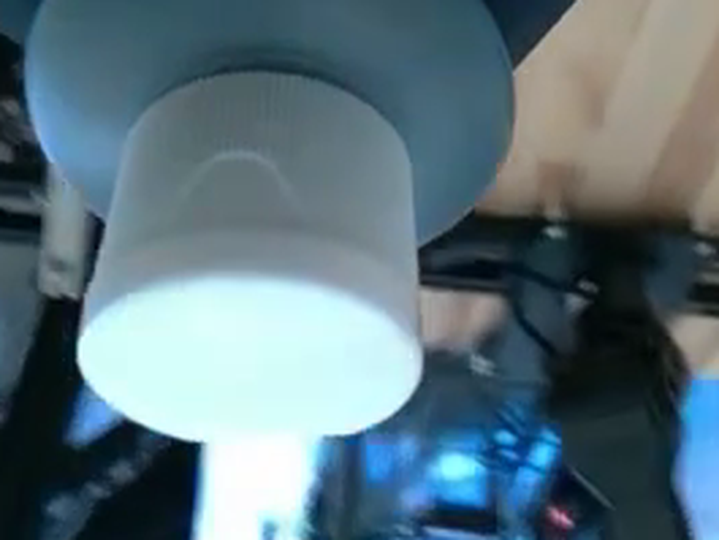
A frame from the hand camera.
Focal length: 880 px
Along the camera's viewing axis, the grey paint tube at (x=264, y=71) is 8 cm out.
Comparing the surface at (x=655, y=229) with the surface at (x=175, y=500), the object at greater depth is the surface at (x=175, y=500).
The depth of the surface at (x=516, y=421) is 242 cm.
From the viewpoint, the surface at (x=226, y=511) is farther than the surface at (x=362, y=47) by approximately 321 cm.
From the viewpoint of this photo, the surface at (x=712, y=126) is 55 cm away.
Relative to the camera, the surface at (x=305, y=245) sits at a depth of 7 cm.
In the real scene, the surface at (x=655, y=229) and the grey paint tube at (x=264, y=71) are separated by 59 cm, point to point.
